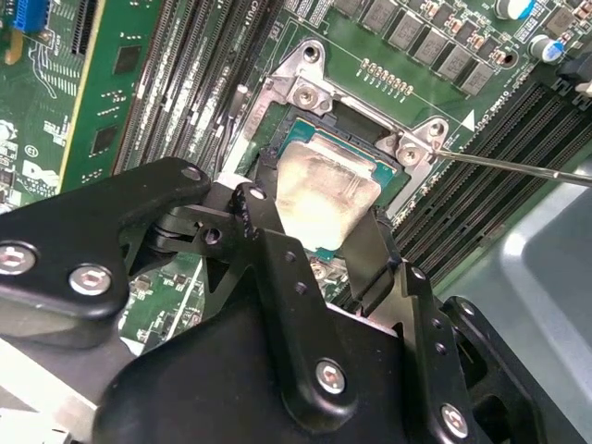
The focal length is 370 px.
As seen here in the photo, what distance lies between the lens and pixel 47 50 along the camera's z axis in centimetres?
12.7

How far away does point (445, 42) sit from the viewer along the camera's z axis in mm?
120

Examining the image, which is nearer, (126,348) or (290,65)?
(126,348)

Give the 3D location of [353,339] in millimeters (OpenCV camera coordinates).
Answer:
(13, 27, 83)

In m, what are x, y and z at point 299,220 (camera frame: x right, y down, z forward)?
(0.002, 0.000, 0.151)

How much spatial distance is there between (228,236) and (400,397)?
2.34 inches

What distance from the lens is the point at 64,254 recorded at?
6.2 centimetres

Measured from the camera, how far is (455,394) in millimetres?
74

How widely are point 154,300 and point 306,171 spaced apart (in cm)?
11.7

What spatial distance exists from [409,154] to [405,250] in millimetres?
52

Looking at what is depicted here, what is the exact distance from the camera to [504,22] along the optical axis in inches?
4.74

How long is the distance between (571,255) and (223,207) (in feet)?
0.447

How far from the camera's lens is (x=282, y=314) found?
7.0 cm

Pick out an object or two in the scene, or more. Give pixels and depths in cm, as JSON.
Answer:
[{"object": "cpu", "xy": [324, 194], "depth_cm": 14.5}, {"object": "thin locking lever", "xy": [517, 168], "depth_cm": 10.6}]

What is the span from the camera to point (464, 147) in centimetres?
14.6

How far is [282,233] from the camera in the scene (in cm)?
9.5

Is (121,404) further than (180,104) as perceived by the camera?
No

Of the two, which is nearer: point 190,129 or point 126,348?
point 126,348
